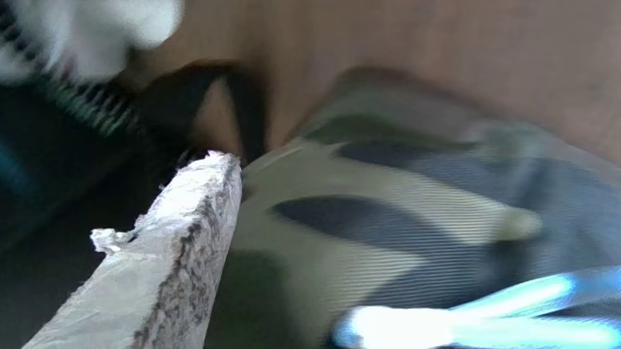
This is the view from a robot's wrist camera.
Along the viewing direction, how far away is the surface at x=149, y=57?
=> about 0.379 metres
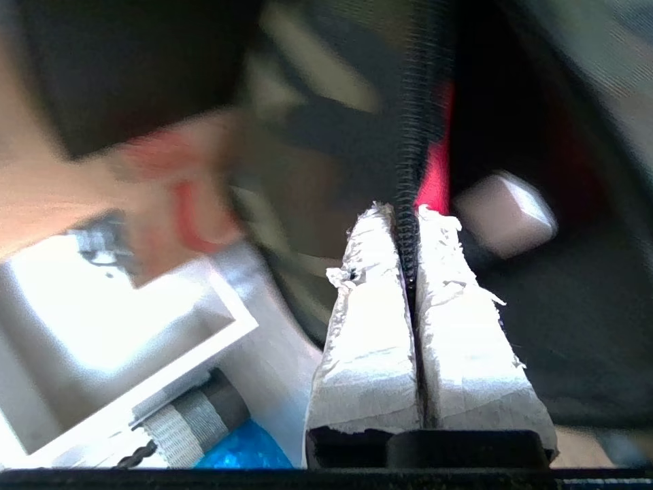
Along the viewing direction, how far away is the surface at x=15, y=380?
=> about 0.734 metres
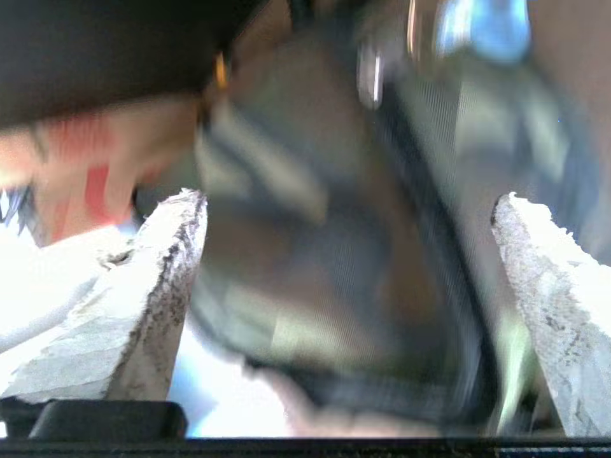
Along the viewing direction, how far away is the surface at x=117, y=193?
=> about 0.537 metres
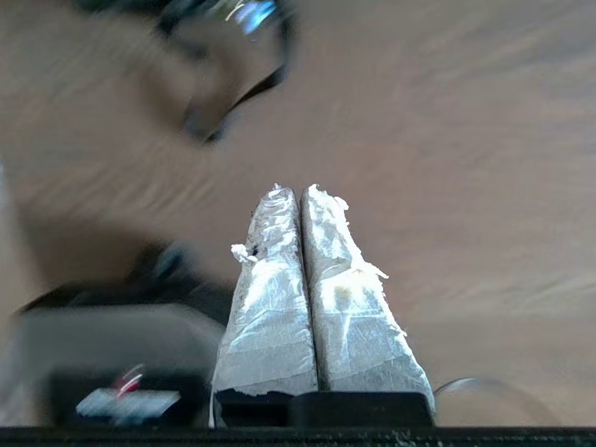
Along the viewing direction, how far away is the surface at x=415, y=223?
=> about 0.649 metres
